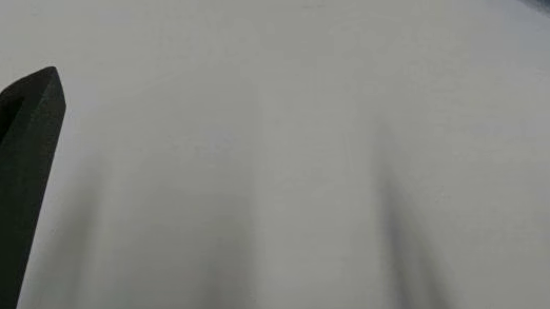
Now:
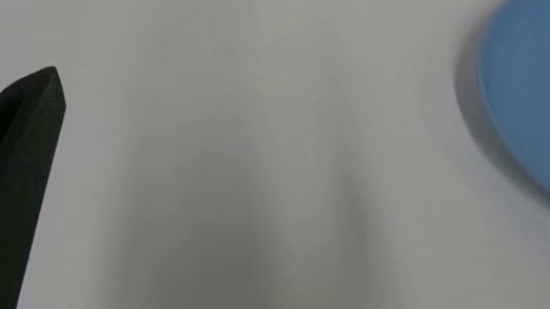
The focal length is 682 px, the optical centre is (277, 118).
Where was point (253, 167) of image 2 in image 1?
out of view
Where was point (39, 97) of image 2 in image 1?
on the gripper
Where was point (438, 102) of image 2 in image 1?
out of view
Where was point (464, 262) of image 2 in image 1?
[440, 30]
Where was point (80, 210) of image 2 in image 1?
out of view
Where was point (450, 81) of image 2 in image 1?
out of view
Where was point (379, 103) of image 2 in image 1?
out of view
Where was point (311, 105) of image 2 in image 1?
out of view
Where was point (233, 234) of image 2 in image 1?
out of view
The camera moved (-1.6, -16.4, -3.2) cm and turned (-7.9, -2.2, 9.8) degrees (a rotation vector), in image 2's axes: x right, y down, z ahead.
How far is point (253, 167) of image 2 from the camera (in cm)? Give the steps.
In image 1: out of view, so can't triangulate
Depth ≈ 38.0 cm
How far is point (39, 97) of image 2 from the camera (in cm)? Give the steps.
In image 1: it moves with the camera, so can't triangulate
Depth ≈ 10.8 cm
